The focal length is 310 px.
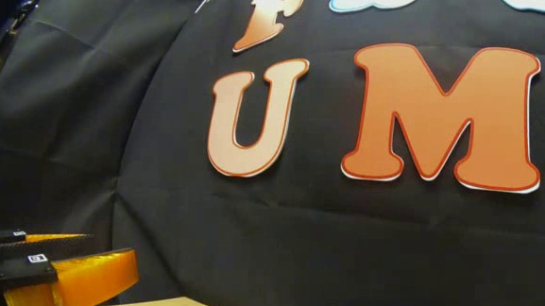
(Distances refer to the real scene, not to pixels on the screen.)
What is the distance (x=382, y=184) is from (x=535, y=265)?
0.315 metres

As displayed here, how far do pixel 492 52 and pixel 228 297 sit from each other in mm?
833

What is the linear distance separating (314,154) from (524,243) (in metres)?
0.432

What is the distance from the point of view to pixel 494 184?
14.96 inches

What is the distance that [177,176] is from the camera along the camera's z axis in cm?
83.9

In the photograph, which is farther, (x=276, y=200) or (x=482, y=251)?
(x=276, y=200)

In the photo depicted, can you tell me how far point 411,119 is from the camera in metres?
0.492

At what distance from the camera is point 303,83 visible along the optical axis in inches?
26.23

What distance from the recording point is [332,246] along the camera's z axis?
1.749 ft

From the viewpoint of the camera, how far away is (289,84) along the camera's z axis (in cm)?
68.9

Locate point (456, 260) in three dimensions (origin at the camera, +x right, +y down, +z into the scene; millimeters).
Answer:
(294, 196, 396)

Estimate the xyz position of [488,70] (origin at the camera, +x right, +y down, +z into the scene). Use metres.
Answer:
(0.366, -0.195, 0.432)

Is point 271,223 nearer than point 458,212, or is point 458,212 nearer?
point 458,212

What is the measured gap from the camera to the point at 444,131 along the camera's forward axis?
0.451m

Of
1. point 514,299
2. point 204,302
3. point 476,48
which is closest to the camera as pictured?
point 514,299

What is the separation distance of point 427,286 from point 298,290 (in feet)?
0.868

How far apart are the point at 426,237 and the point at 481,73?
358 mm

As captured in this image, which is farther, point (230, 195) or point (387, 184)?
point (230, 195)

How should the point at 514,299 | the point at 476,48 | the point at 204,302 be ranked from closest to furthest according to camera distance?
the point at 514,299, the point at 476,48, the point at 204,302

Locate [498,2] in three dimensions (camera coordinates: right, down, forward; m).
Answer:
(0.431, -0.422, 0.462)

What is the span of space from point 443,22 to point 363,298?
2.182 feet

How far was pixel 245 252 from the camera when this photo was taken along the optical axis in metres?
0.643

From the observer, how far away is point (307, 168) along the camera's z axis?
598 millimetres
